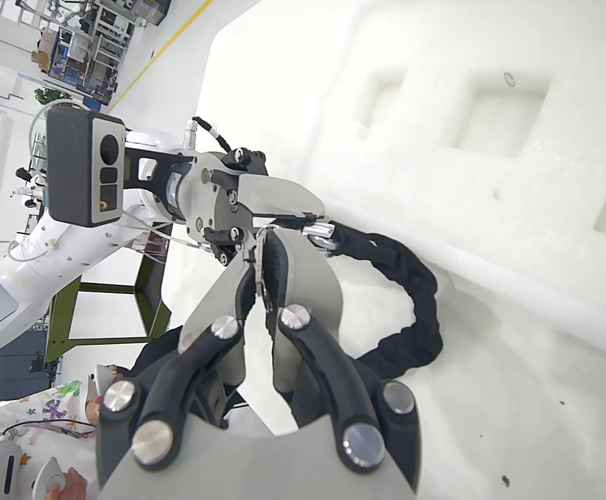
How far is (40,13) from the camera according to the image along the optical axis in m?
3.701

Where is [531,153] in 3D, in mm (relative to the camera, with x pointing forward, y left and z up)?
(170, -131, 55)

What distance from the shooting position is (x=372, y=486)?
52 mm

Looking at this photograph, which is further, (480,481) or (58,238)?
(58,238)

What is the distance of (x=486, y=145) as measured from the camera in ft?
0.649

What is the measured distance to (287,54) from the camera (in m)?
0.387

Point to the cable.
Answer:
[407, 282]

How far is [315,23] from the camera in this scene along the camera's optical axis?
0.352 meters

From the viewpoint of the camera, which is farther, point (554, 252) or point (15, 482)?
point (15, 482)

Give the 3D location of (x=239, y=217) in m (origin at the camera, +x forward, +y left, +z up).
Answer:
(0.191, 0.046, 0.021)

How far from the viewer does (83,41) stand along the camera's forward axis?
3.919 meters

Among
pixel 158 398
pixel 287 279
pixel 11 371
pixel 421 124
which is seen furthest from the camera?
pixel 11 371

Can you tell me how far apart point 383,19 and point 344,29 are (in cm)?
3.8

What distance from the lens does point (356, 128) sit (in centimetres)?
25.6

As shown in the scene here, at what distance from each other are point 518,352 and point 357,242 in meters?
0.130

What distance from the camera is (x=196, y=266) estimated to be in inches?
19.87

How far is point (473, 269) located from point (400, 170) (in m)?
0.090

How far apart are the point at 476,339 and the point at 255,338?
0.840ft
